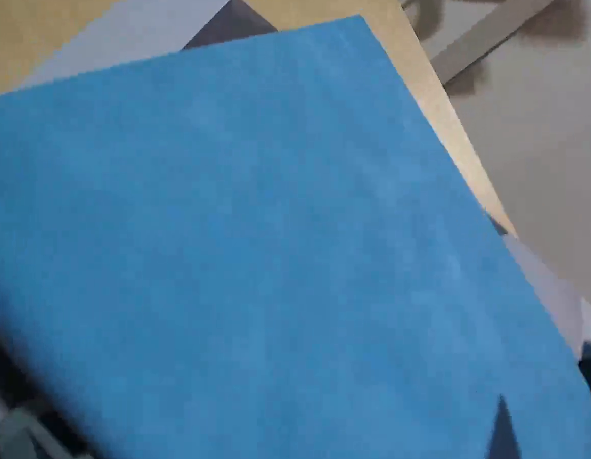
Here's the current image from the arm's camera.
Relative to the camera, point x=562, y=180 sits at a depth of 1.217 metres.
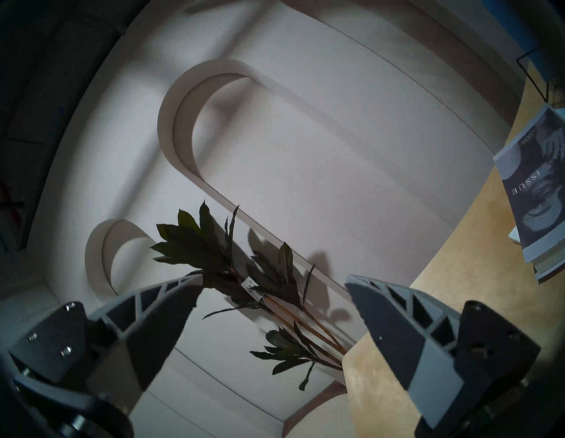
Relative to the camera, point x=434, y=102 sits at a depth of 1.104 metres.
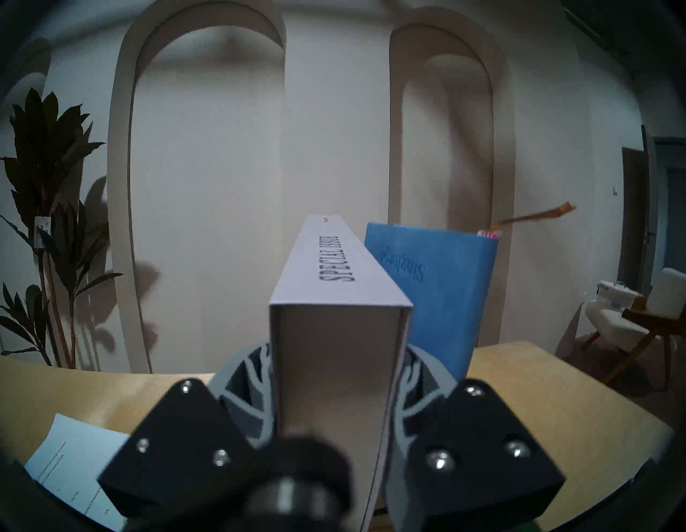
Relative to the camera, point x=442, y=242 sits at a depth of 0.147 metres.
